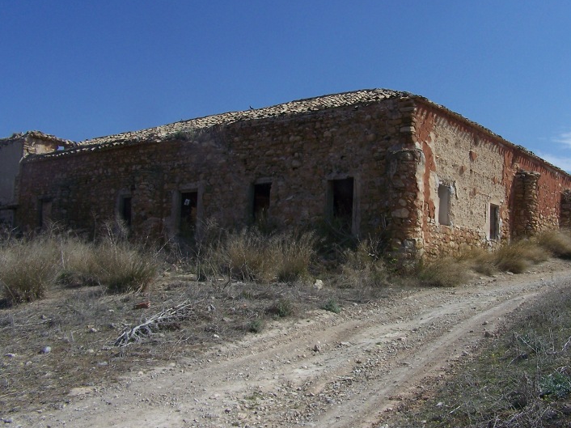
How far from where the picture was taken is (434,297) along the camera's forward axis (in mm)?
9058

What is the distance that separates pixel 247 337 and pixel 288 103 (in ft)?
32.3

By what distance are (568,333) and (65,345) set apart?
16.6 feet

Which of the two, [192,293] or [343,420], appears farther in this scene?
[192,293]

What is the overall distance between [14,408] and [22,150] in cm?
1565

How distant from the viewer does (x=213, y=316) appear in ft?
23.1

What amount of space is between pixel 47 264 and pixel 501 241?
1105 centimetres

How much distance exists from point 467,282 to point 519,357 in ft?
18.7

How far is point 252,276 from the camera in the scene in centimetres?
930

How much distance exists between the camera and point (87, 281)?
9.49 meters

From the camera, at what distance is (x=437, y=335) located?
22.1ft

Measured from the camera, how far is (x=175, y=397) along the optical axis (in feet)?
16.1

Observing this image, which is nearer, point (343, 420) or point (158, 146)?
point (343, 420)

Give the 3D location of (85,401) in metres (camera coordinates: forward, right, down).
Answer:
(4.78, -1.71, 1.60)

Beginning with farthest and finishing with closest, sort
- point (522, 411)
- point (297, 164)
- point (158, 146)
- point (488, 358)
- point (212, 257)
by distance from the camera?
point (158, 146) → point (297, 164) → point (212, 257) → point (488, 358) → point (522, 411)

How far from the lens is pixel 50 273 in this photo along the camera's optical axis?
8842 millimetres

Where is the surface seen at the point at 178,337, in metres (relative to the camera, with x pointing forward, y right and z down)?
(6.42, -1.22, 1.41)

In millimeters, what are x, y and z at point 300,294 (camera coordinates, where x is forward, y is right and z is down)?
(8442, 223, 1197)

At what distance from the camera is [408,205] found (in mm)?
10621

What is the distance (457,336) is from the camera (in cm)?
658

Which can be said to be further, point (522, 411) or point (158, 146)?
point (158, 146)

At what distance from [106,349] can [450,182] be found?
8.51 metres

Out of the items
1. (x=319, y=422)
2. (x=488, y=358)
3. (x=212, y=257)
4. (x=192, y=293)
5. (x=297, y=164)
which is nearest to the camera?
(x=319, y=422)
